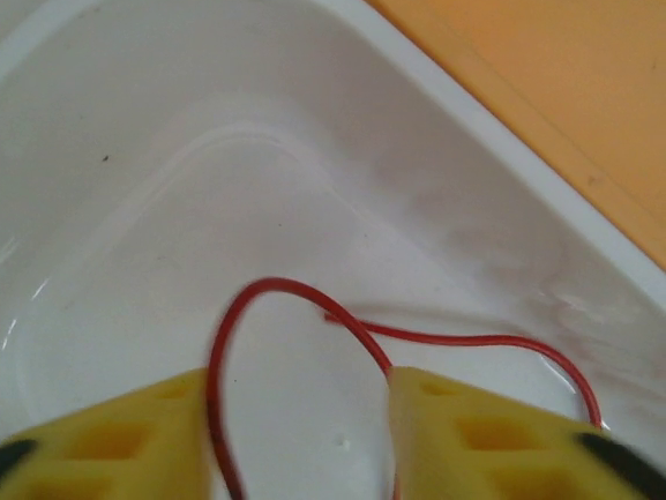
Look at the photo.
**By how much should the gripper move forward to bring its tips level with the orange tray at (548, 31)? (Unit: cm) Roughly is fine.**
About 9 cm

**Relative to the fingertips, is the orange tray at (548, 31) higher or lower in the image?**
Higher

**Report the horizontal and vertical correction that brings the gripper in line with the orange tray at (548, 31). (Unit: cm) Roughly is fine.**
8 cm right / 6 cm up

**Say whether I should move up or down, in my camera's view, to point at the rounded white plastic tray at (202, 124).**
Up

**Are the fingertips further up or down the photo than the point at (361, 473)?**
Up

